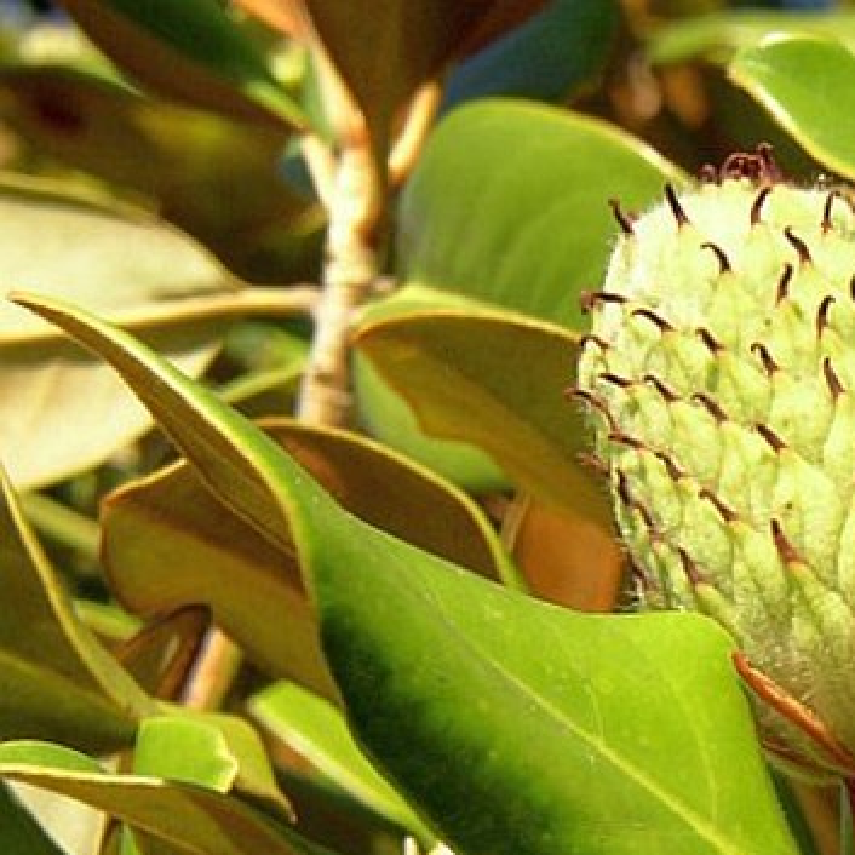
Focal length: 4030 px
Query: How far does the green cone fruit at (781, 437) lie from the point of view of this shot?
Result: It's about 52.7 cm away.
